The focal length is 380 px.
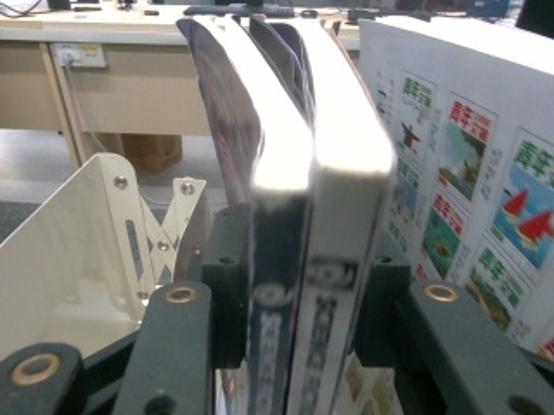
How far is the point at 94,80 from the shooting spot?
137.1 cm

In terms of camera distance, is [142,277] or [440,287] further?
[142,277]

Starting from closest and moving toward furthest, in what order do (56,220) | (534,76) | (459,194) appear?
(534,76) → (459,194) → (56,220)

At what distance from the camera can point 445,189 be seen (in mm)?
143

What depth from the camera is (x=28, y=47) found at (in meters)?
1.289

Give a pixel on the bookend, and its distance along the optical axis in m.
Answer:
(70, 260), 0.221 m

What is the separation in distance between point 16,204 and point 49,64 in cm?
66.4

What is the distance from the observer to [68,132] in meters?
1.477

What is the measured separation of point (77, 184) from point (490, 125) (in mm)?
214

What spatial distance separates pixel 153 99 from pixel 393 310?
1490 millimetres

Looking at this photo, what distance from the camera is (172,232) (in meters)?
0.287

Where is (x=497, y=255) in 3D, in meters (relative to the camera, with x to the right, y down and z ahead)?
(0.066, 0.014, 0.117)

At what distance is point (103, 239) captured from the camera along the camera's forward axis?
262 mm

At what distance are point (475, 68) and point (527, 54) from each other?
13 millimetres

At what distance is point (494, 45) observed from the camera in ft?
0.397

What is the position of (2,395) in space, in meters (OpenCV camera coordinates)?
(-0.036, 0.025, 0.047)

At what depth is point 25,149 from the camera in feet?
6.754

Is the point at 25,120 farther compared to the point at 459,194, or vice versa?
the point at 25,120
